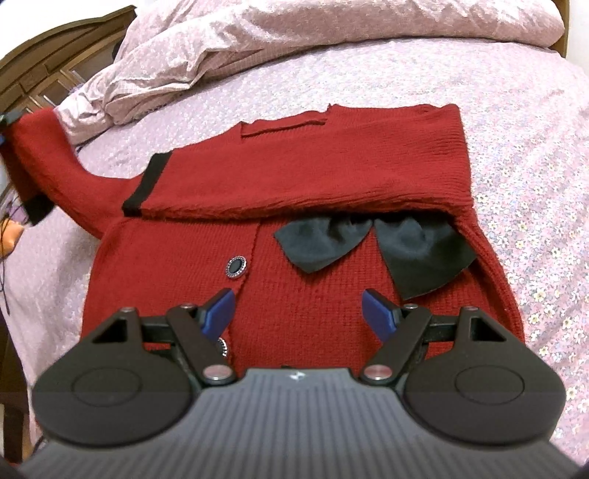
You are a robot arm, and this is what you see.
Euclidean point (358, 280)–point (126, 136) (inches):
27
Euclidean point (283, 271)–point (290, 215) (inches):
2
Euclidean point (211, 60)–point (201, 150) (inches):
13
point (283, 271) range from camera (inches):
9
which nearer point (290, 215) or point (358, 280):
point (358, 280)
